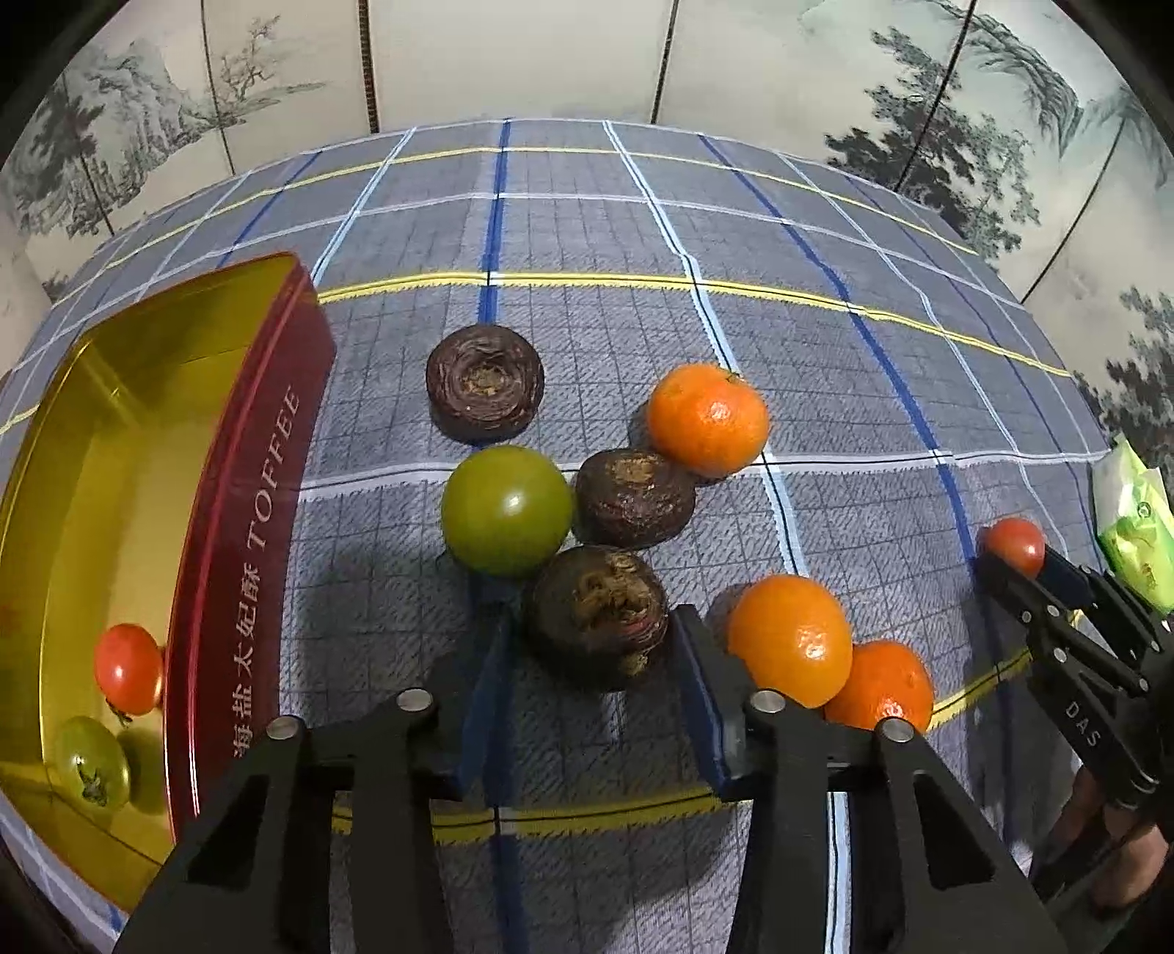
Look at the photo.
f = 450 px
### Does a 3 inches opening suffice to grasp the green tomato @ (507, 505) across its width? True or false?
True

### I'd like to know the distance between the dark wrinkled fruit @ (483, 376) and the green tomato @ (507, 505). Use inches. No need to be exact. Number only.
2

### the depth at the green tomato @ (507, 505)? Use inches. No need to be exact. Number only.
4

